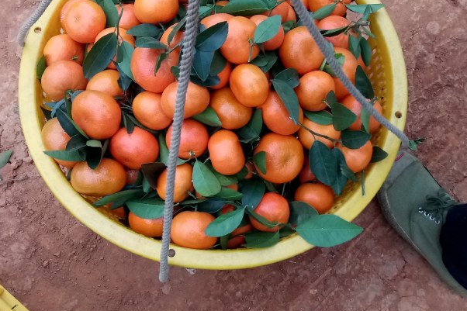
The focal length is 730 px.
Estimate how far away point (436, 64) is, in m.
1.226
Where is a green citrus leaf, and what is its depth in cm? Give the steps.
Position in the image: (328, 231)
Opposite edges: (296, 229), (362, 231)
Size in pixels = sqrt((362 - 296)^2 + (231 - 229)^2) = 66 px
Actual size: about 7.2 cm
Distance = focal length * actual size / size in pixels = 730 * 7.2 / 66 = 79.6 cm
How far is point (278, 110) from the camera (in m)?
0.817
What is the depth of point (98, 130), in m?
0.810
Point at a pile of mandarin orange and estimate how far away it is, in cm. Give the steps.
Position in the image: (230, 99)
Opposite edges: (40, 62), (375, 124)
Size in pixels = sqrt((375 - 40)^2 + (124 - 62)^2) = 341 px
Actual size: about 39.1 cm
Distance = focal length * actual size / size in pixels = 730 * 39.1 / 341 = 83.7 cm
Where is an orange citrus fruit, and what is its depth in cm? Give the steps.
Position in the image: (98, 177)
Opposite edges: (70, 180), (126, 175)
Size in pixels = sqrt((126 - 70)^2 + (180 - 175)^2) = 56 px
Actual size: about 6.3 cm
Distance = focal length * actual size / size in pixels = 730 * 6.3 / 56 = 82.1 cm
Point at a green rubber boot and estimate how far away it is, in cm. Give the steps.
Position in the image: (418, 212)
Opposite edges: (396, 160), (461, 295)
Size in pixels = sqrt((461 - 396)^2 + (295 - 160)^2) = 150 px
Actual size: about 22.4 cm
Distance = focal length * actual size / size in pixels = 730 * 22.4 / 150 = 109.0 cm
